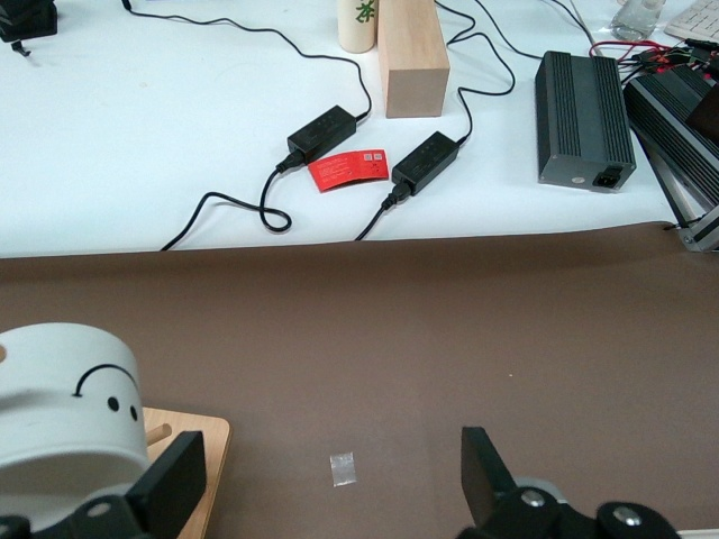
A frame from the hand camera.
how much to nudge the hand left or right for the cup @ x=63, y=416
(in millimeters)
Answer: left: 129
